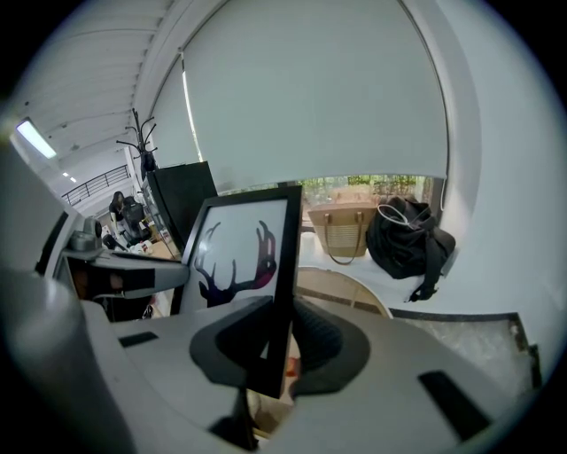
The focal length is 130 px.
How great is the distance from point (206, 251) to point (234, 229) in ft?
0.147

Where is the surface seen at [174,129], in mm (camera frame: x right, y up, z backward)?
(-1260, 1123, -1076)

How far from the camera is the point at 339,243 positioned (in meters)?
0.631

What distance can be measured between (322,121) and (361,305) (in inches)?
31.39

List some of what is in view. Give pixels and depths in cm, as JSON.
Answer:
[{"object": "slumped black bag", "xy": [407, 238], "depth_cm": 38.2}]

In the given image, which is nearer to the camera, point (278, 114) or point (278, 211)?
point (278, 211)

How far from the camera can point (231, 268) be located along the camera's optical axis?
133mm

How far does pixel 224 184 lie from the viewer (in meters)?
1.043

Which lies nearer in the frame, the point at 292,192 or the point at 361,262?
the point at 292,192

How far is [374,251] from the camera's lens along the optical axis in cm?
49.0

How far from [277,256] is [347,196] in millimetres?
968

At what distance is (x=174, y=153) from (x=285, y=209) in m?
1.978

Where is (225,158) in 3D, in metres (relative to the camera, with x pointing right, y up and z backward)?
(-0.450, 0.527, -0.907)

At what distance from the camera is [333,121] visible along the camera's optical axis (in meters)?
0.496

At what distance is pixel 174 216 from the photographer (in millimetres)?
597

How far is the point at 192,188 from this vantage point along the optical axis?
0.677m

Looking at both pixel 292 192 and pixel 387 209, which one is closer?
pixel 292 192

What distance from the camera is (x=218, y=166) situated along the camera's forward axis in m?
0.983
